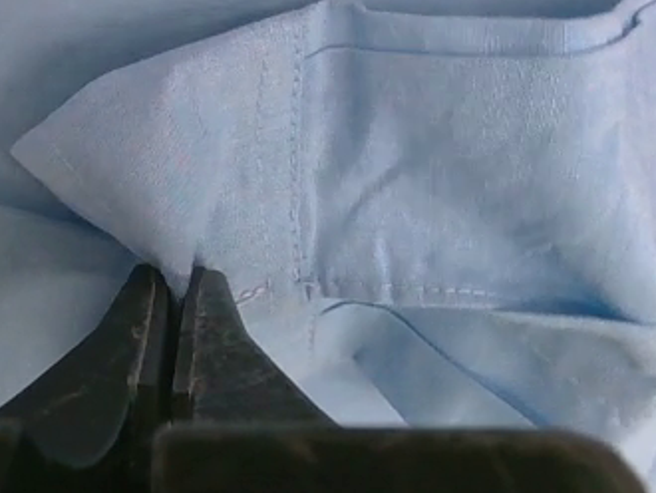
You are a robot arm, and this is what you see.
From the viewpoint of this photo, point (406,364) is 20 cm away.
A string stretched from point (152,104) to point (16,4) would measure 3 cm.
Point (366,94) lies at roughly 16 cm from the camera.
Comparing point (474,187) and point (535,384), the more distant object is point (535,384).
